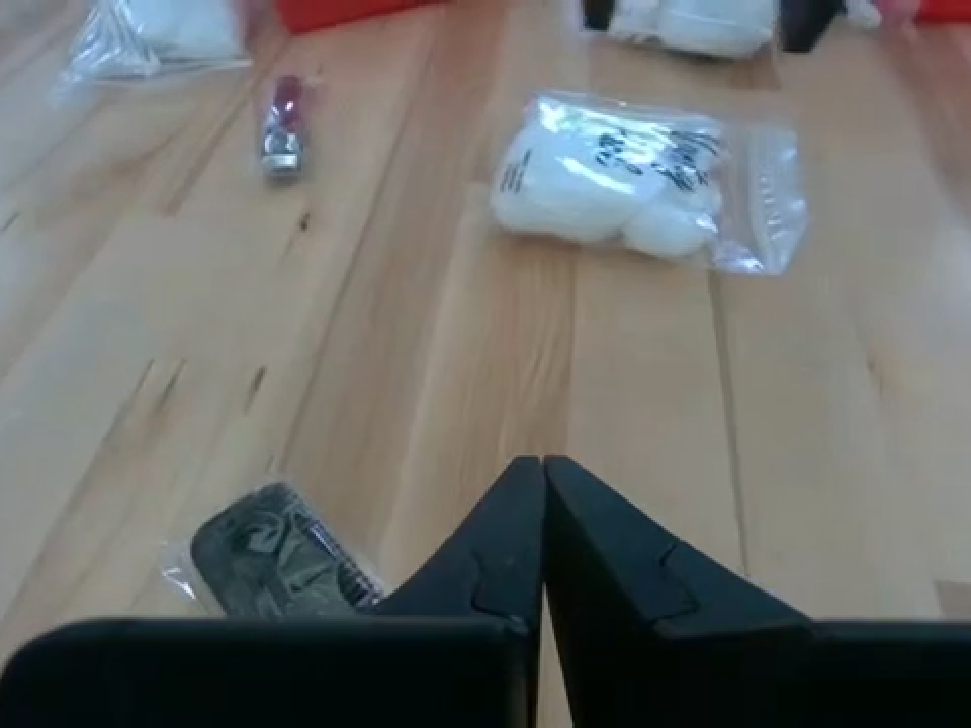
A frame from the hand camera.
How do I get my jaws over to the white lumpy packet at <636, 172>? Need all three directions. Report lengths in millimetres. Right: 40 mm, up: 42 mm, forward: 141 mm
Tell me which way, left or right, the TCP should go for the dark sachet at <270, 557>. Left
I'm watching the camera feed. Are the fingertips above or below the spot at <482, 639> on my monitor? Above
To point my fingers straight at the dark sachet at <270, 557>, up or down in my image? Down
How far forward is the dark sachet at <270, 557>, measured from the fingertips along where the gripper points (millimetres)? 39 mm
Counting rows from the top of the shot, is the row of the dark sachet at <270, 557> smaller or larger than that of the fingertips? Larger
